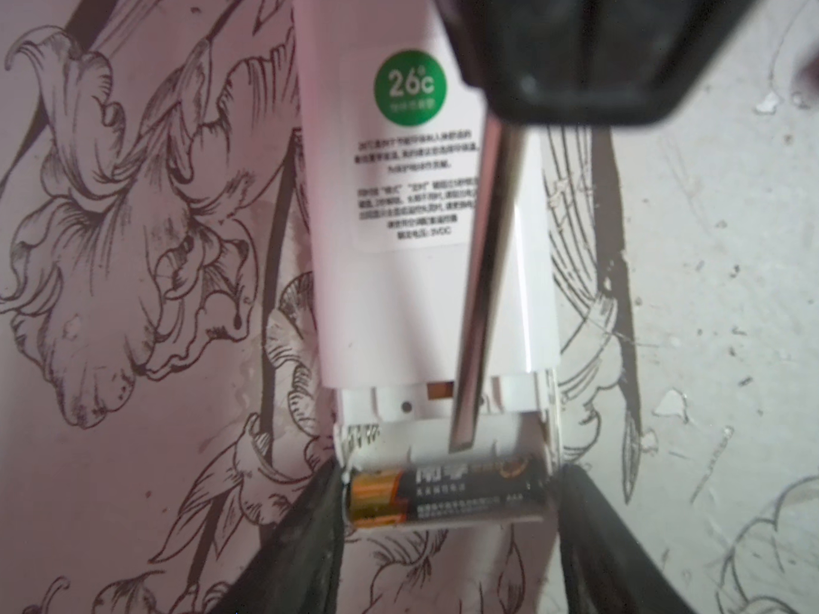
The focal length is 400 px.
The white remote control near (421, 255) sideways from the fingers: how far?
5 mm left.

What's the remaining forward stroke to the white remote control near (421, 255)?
About 17 mm.

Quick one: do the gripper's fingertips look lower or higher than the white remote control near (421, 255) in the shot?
Lower.

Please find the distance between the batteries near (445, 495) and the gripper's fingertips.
About 7 mm.

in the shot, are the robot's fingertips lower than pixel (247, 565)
No.

